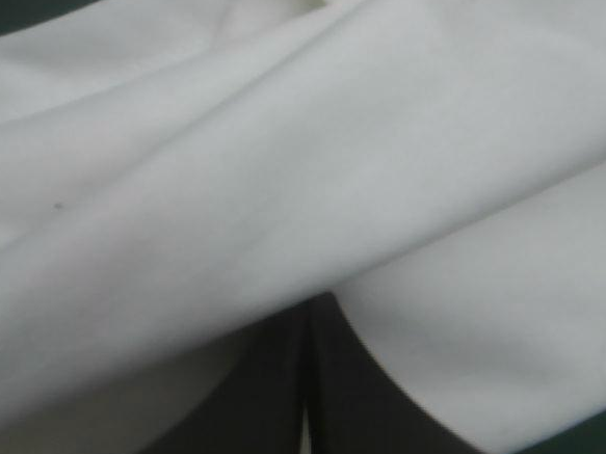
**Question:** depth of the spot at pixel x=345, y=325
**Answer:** 3.9 in

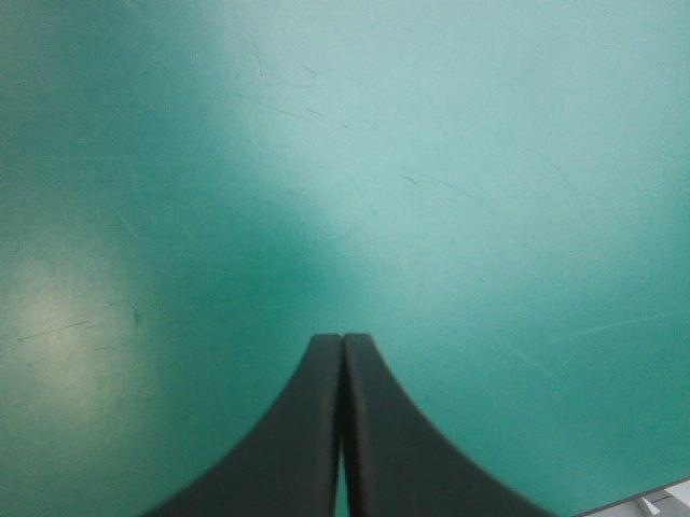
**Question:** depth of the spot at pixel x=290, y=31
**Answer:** 8.5 in

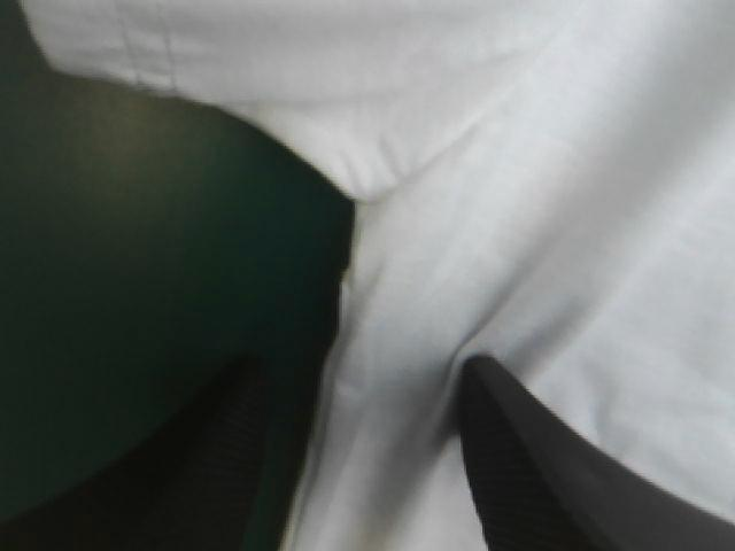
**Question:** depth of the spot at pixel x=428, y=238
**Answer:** 4.4 in

